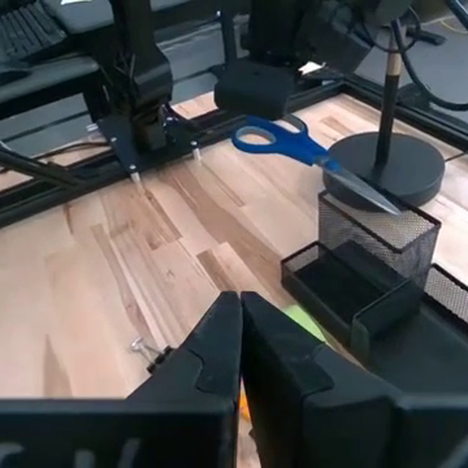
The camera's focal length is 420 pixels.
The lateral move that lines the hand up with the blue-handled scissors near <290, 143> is 75 mm to the right.
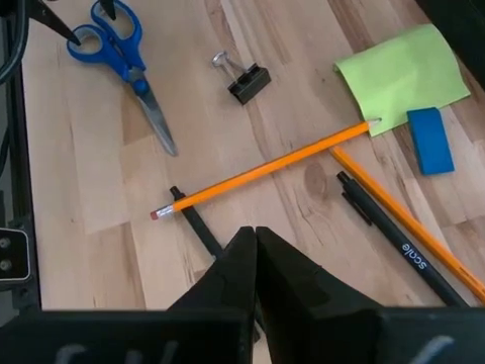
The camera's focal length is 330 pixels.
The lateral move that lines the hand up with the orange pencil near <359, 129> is 86 mm to the right.
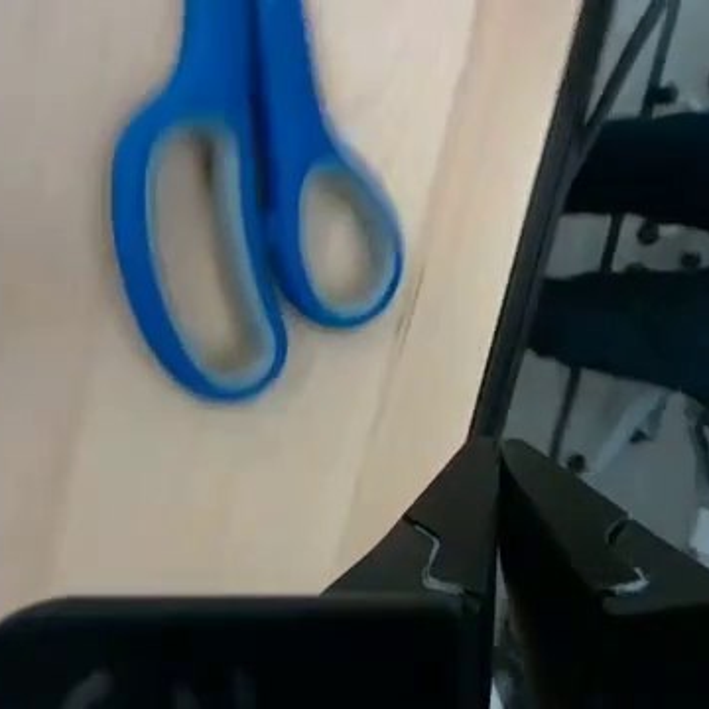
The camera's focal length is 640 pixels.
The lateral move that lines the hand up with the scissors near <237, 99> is 59 mm to the left.
